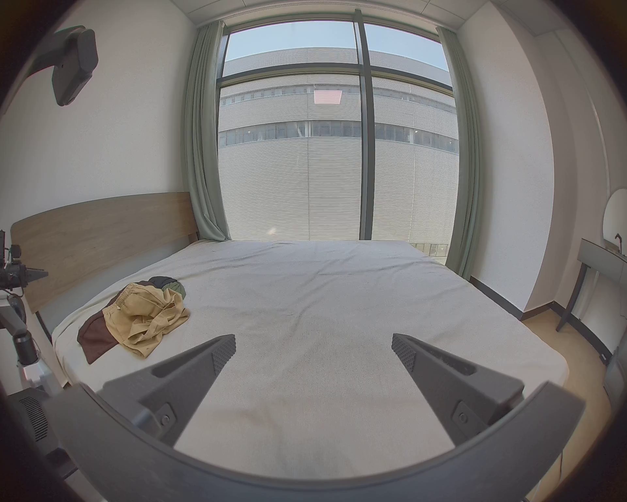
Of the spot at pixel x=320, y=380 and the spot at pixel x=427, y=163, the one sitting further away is the spot at pixel x=427, y=163.
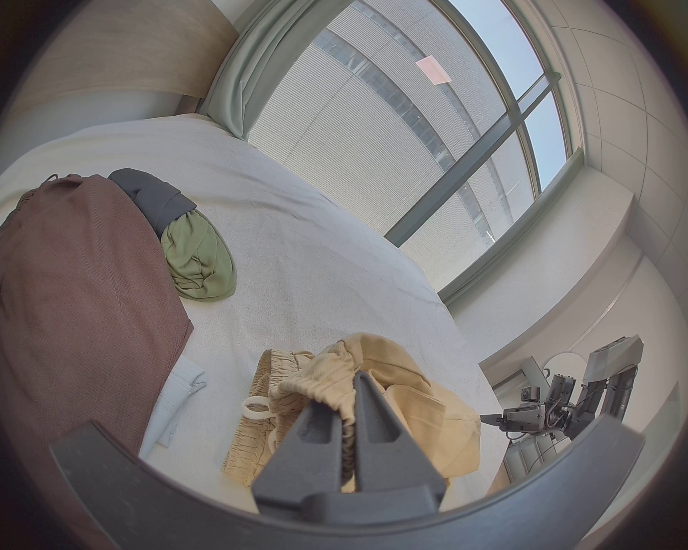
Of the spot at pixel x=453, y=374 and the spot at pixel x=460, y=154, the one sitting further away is the spot at pixel x=460, y=154.
